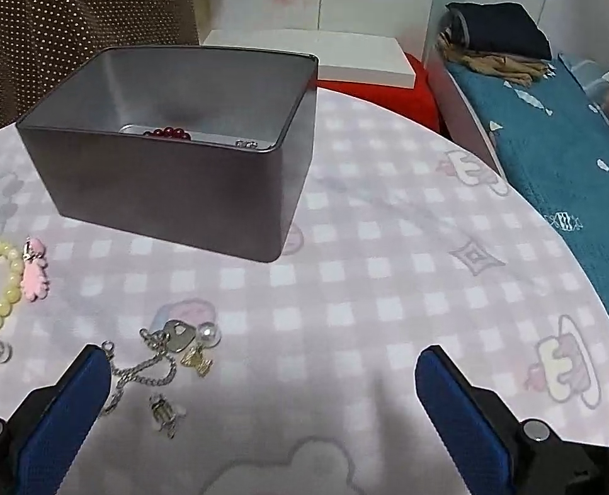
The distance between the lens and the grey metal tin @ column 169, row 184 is 0.161 m.
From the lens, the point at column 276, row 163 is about 0.147 m away.
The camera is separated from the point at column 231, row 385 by 0.152 m.
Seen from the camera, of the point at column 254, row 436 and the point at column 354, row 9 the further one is the point at column 354, row 9.
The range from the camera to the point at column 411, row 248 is 0.203 m.
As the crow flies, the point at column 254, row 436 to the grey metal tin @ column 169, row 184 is 0.112 m.
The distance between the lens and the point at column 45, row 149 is 0.160 m.
